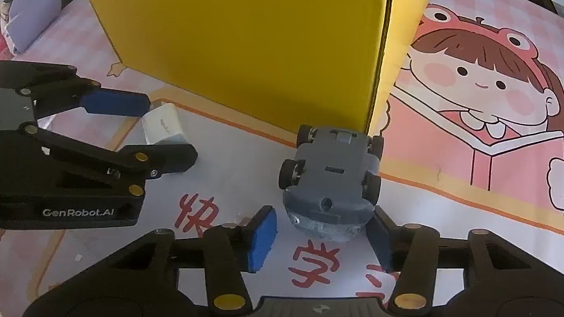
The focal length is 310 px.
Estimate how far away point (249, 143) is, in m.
0.194
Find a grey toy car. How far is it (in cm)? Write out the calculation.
Position in the image: (330, 184)
Edge pixels: (279, 174), (379, 192)
Apparent span = √((379 − 279)² + (192 − 174)²) = 102 px
Physical span ≈ 4.0 cm
Depth = focal length × physical span ÷ apparent span = 310 × 4.0 ÷ 102 = 12.2 cm
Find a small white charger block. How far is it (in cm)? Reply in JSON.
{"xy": [161, 124], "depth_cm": 17.2}
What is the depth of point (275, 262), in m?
0.153
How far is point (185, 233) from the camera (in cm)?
16.1
